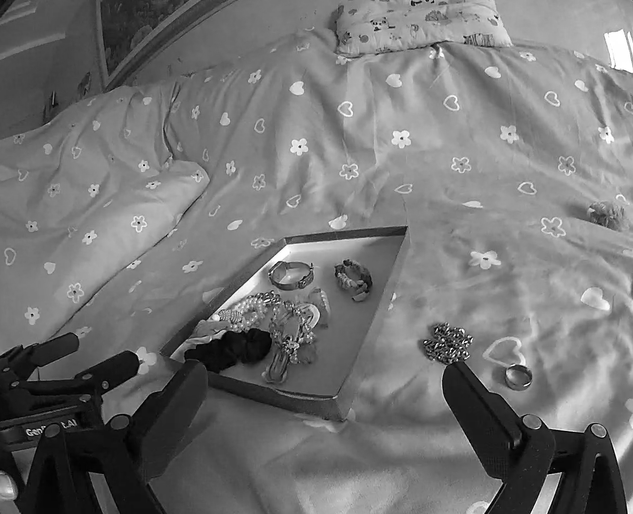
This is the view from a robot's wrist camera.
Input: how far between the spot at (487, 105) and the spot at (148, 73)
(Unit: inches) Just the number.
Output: 56.8
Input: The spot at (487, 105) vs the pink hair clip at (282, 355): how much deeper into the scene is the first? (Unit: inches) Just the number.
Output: 9.5
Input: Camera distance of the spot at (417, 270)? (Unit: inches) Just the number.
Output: 12.4
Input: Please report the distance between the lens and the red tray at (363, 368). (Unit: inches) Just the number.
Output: 7.5
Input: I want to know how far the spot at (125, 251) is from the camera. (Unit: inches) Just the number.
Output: 22.8
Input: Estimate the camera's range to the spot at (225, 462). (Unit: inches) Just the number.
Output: 5.1
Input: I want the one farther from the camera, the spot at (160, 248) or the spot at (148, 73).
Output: spot at (148, 73)
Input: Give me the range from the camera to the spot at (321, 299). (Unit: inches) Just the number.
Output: 10.7
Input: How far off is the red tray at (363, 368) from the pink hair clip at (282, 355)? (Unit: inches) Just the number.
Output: 2.8
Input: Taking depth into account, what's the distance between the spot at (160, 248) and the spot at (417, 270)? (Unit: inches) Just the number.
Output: 23.8
